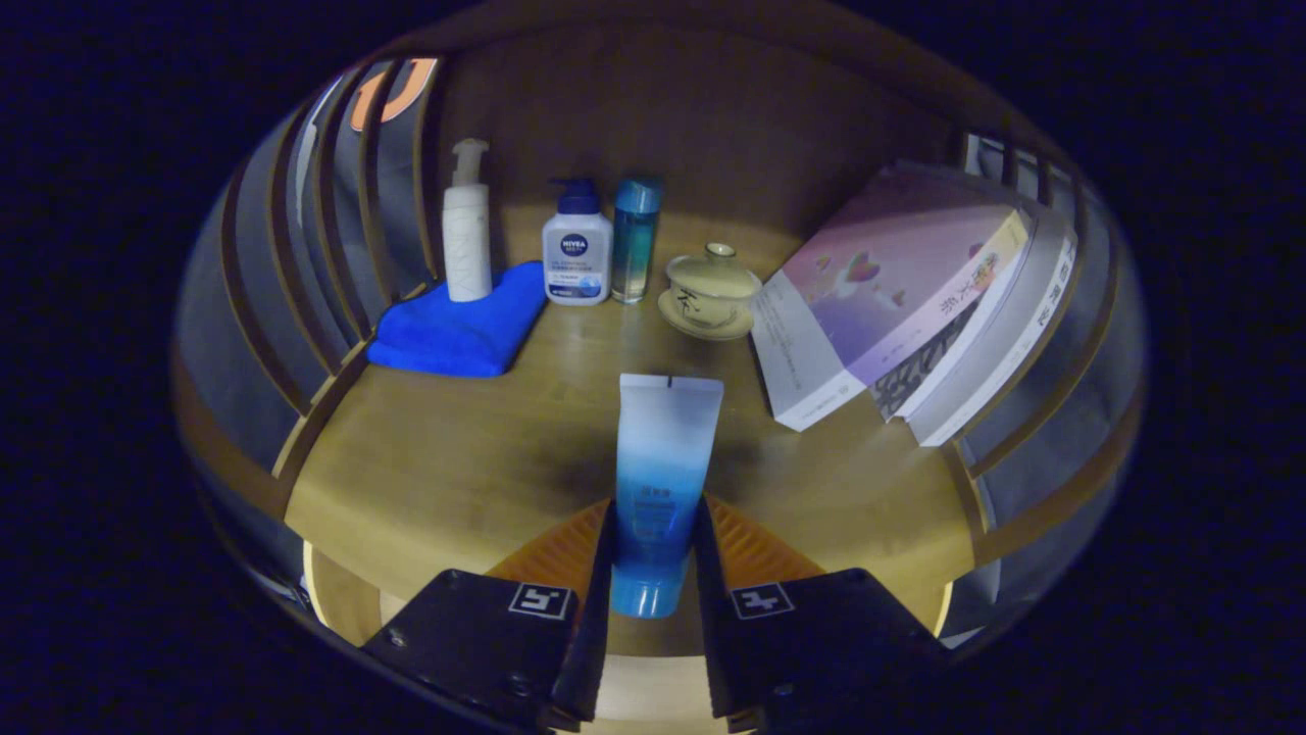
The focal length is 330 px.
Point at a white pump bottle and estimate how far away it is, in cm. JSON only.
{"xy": [465, 231], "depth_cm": 22.6}
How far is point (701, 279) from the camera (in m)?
0.251
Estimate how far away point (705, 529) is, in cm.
11.3
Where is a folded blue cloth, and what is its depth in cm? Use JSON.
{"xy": [458, 328], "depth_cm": 22.6}
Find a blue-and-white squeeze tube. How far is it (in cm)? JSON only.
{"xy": [661, 458], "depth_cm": 11.5}
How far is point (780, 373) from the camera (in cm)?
23.3
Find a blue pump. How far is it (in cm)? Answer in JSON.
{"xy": [579, 249], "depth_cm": 25.4}
